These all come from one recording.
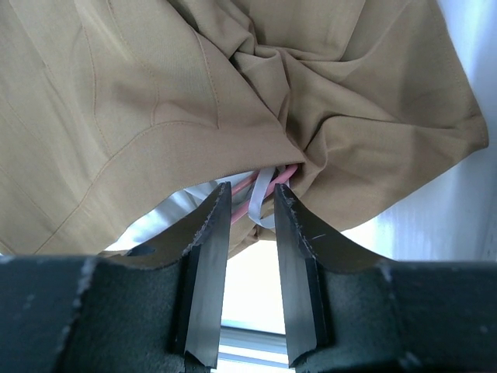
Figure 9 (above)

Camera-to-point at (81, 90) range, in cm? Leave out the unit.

23.3

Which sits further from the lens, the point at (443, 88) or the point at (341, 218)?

point at (341, 218)

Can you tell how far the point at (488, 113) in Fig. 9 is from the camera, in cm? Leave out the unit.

21.2

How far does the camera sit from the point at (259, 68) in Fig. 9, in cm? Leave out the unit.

21.2

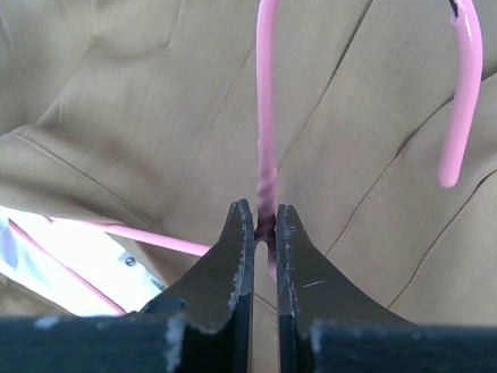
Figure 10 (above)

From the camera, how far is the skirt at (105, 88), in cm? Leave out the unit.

26.4

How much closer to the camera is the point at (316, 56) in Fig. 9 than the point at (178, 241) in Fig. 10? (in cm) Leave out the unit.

3.9

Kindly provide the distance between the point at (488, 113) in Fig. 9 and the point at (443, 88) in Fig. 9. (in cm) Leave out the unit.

4.2

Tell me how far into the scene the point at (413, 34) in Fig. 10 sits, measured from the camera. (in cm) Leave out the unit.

24.0

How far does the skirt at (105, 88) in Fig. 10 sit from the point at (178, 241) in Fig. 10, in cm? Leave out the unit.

9.9

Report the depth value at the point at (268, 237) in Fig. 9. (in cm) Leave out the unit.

26.7

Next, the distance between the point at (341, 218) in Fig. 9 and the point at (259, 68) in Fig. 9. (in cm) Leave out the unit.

13.6

